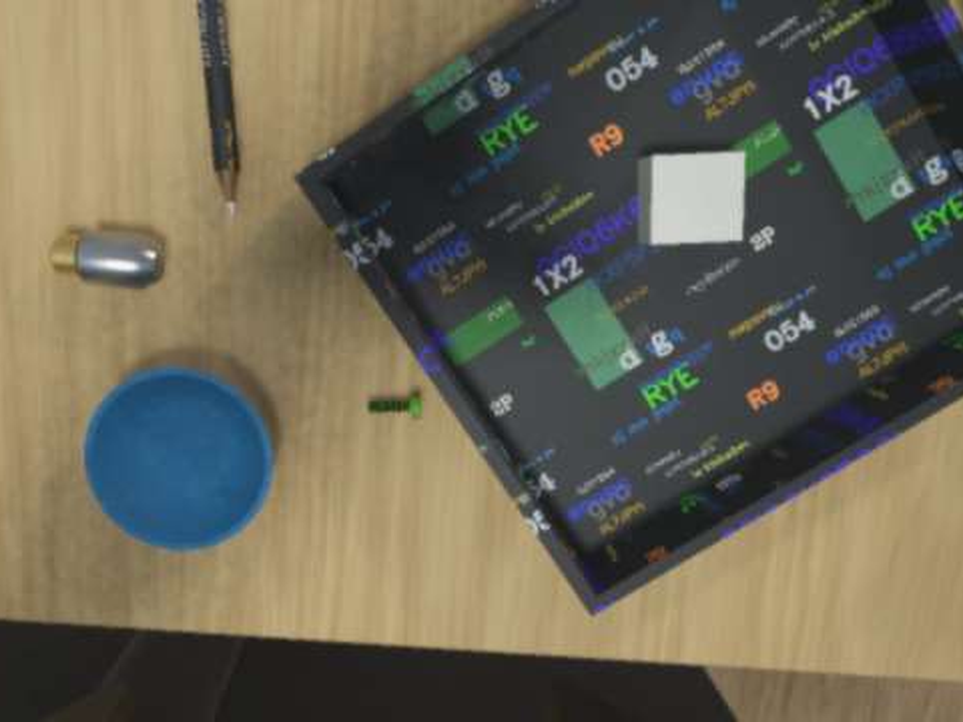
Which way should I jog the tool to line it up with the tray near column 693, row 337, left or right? right
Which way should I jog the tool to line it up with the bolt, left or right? right
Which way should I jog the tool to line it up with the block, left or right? right
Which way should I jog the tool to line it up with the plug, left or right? left
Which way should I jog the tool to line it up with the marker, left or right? left
